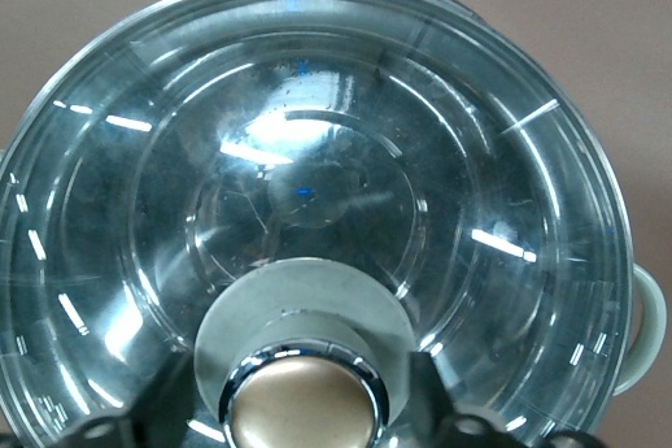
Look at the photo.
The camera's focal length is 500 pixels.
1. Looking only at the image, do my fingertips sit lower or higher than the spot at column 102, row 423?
Higher
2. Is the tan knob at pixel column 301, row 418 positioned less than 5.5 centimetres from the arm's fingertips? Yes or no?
Yes
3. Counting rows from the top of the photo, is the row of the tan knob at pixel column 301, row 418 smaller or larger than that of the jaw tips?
Larger
